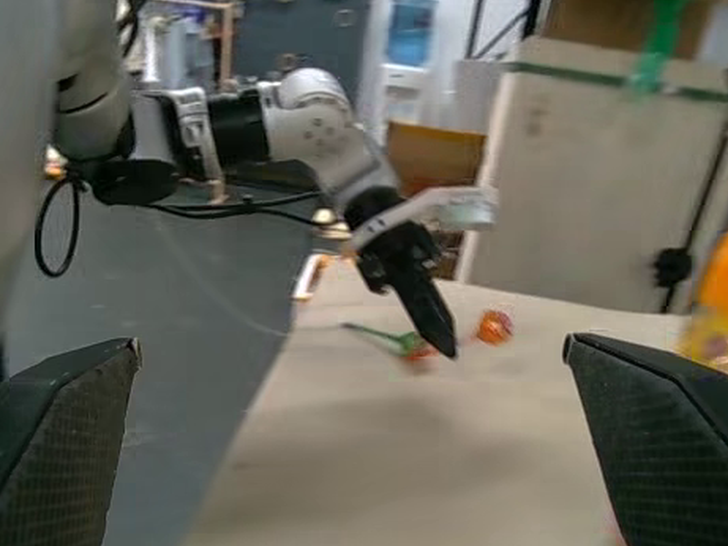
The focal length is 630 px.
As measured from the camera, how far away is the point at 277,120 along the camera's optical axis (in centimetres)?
46.1

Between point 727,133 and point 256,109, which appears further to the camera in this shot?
point 727,133

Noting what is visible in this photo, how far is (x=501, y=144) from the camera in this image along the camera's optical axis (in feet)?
3.916

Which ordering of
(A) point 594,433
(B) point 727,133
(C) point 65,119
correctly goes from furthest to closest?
(B) point 727,133 → (C) point 65,119 → (A) point 594,433

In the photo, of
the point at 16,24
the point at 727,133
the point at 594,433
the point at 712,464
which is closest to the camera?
the point at 712,464

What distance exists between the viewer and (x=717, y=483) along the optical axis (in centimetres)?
6.8

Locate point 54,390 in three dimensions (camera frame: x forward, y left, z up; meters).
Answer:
(0.072, 0.037, -0.014)

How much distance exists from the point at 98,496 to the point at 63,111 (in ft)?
1.202

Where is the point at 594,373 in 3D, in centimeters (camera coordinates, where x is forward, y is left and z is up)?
(9.8, -3.6, -1.6)

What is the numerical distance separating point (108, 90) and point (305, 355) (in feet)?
0.845

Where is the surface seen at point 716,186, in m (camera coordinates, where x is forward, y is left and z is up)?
(1.159, -0.631, 0.154)

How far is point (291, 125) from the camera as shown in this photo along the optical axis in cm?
46.2

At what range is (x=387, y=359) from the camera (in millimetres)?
545

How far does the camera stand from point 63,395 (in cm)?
7.1

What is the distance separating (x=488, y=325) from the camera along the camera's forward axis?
0.603 m

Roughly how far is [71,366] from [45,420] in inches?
0.53

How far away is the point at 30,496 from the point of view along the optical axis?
0.203 ft

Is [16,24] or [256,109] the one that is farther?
[256,109]

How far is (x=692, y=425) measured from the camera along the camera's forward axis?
7.2cm

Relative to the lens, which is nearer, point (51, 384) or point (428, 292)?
point (51, 384)

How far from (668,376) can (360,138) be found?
41.9 centimetres

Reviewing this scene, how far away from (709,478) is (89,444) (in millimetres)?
73
